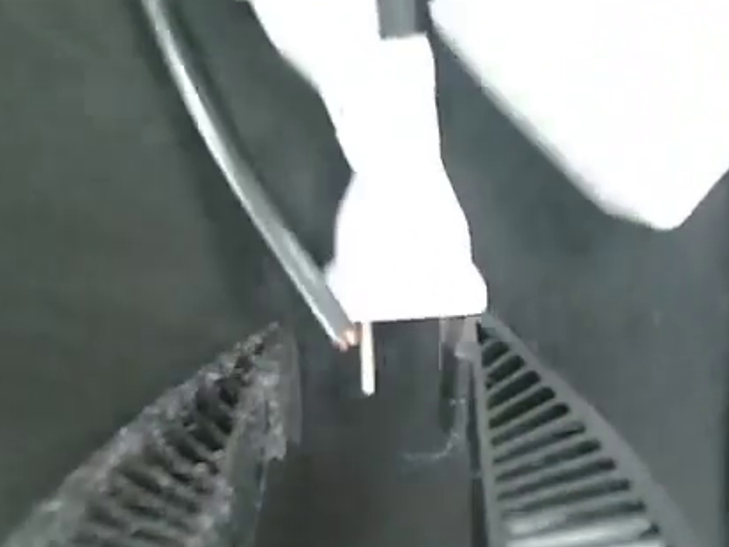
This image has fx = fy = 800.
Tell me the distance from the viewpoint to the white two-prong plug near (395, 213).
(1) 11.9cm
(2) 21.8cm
1
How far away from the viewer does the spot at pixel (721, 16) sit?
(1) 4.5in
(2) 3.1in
1
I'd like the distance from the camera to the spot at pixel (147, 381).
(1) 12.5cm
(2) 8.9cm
1
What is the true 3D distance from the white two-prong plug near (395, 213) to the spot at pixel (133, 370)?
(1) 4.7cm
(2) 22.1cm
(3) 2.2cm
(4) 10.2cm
1
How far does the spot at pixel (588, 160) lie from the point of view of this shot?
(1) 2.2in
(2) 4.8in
2
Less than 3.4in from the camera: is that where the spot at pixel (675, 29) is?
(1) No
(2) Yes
1
